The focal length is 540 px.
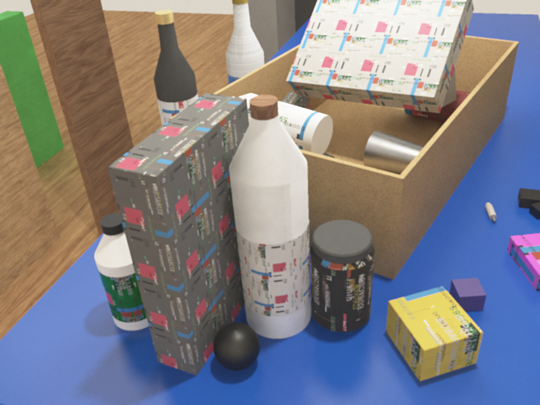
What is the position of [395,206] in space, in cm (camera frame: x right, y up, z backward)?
(16.5, -0.6, -71.3)

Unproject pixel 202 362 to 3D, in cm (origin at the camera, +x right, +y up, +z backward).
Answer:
(-8.3, -19.7, -66.4)

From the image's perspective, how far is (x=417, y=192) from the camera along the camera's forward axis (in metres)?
0.758

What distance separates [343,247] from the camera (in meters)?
0.640

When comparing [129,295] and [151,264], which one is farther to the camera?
[129,295]

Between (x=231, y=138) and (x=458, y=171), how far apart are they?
493 millimetres

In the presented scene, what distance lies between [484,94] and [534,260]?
335 millimetres

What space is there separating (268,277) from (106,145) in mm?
1885

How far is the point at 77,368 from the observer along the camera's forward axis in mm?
677

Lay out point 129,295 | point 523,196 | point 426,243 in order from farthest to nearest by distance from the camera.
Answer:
point 523,196 → point 426,243 → point 129,295

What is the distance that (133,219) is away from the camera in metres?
0.547

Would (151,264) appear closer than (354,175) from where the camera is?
Yes

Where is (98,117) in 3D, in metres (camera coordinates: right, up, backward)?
(-0.721, 0.360, -2.278)

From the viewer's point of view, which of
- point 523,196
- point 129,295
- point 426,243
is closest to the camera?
point 129,295

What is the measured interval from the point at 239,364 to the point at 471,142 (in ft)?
1.962

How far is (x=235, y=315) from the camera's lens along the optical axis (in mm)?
731

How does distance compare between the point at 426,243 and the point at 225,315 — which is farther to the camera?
the point at 426,243

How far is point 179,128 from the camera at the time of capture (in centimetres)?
58.2

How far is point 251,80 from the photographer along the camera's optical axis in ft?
3.380

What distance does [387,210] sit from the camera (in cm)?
72.2

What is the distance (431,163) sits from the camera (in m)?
0.778

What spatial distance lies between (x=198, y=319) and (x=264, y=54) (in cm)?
218.5

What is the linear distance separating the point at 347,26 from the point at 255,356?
2.144 feet
